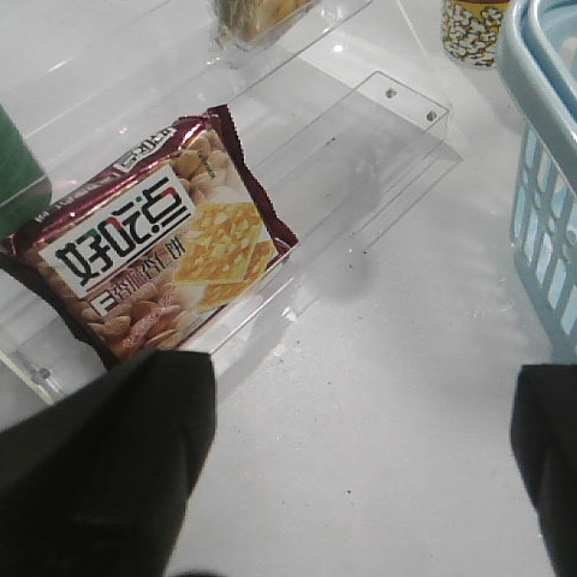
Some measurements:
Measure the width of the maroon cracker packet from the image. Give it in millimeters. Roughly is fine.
136 mm
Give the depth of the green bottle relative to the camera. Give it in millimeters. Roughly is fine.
310 mm
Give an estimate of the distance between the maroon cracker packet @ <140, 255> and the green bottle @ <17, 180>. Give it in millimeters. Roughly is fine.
71 mm
